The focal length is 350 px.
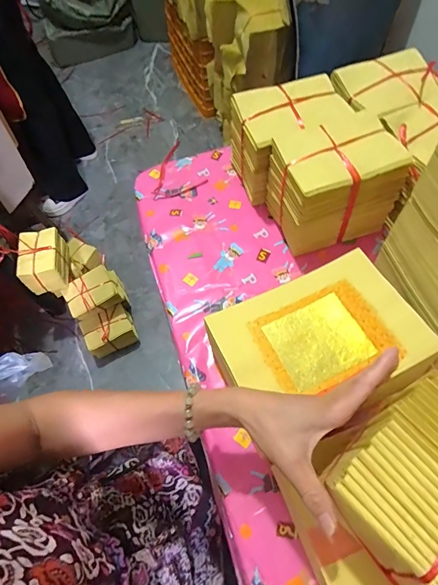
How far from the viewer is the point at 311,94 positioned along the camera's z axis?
0.55 m

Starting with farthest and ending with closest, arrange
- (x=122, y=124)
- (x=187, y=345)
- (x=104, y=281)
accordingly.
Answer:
(x=122, y=124), (x=104, y=281), (x=187, y=345)

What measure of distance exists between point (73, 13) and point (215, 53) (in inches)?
39.60

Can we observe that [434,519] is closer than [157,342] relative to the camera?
Yes

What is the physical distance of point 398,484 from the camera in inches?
10.19

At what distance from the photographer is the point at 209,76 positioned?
1615 millimetres

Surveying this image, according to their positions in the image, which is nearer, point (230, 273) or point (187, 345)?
point (187, 345)

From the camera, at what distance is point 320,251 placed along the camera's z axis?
57.8 centimetres

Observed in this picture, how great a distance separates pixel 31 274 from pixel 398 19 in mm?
1376

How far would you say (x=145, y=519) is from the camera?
46.9 cm

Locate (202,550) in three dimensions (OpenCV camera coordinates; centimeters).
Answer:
(-2.6, 39.7, 54.4)

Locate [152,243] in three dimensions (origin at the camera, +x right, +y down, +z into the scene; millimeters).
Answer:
(-113, -84, 604)

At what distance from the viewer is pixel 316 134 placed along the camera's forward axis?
19.87 inches

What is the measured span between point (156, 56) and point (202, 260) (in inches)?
79.00

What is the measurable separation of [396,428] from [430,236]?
0.24 metres

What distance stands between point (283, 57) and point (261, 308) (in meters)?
1.12

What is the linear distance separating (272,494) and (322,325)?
209 millimetres

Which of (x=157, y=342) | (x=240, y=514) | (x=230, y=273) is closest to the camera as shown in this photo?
(x=240, y=514)

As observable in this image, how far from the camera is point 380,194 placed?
1.646 feet

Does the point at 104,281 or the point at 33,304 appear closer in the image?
the point at 104,281

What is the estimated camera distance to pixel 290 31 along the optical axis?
3.682ft

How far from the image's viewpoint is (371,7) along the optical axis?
1052mm

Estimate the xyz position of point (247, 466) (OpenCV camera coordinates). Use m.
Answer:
(0.035, 0.214, 0.434)
